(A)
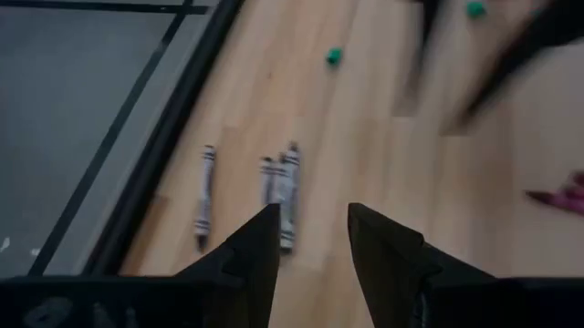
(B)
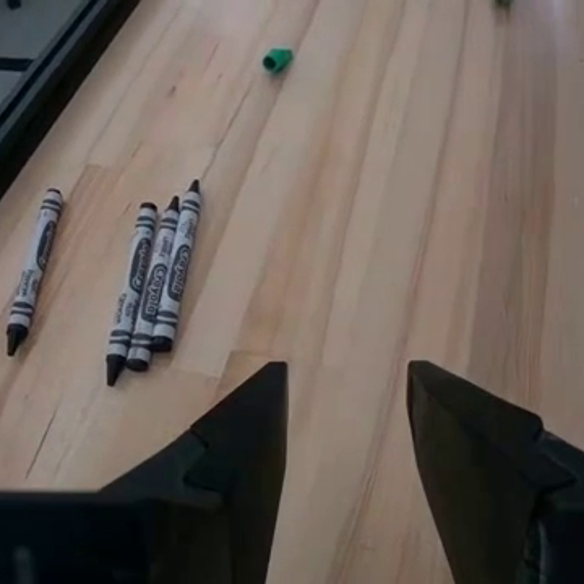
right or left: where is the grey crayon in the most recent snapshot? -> left
